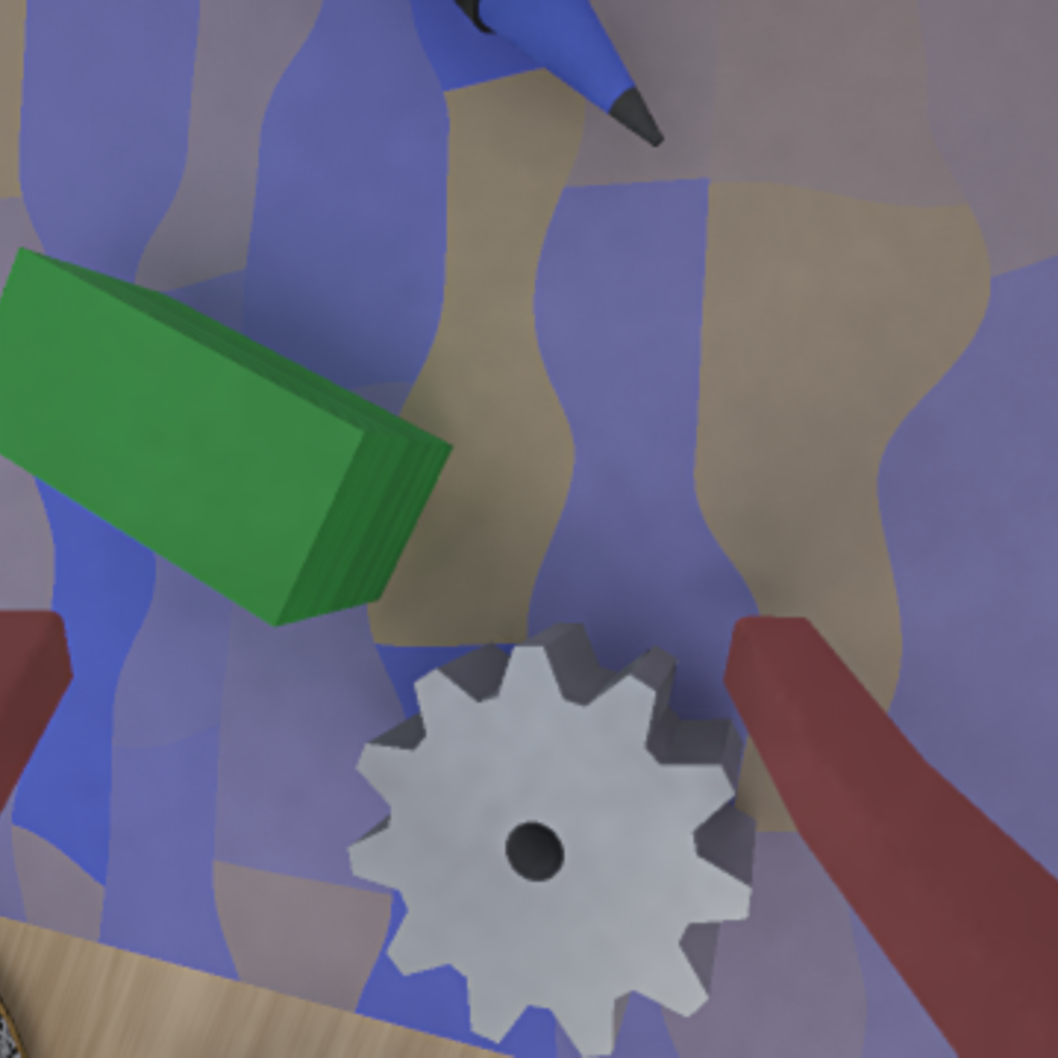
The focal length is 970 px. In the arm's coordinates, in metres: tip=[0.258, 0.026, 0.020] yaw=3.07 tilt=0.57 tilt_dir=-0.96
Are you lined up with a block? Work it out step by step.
Block: pixel (198, 442)
Going straight down, the gripper lands at: (475, 621)
Gap right in the image ≈ -0.026 m
Gap up in the image ≈ 0.024 m
Image right, in the arm's axes = (cos(yaw), sin(yaw)) = (cos(3.07), sin(3.07)) = (-0.997, 0.072)
Image up, in the arm's axes = (-sin(yaw), cos(yaw)) = (-0.072, -0.997)
Move = gap right × image right + gap up × image up = -0.026 × (-0.997, 0.072) + 0.024 × (-0.072, -0.997) = (0.024, -0.026) m
Goal = tip + move = (0.258, 0.026) + (0.024, -0.026) = (0.282, 0.000) m
Distance to move = √(0.024² + (-0.026)²) = 0.035 m
Lined up (within 0.02 m)? 0.035 ≥ 0.02, so no
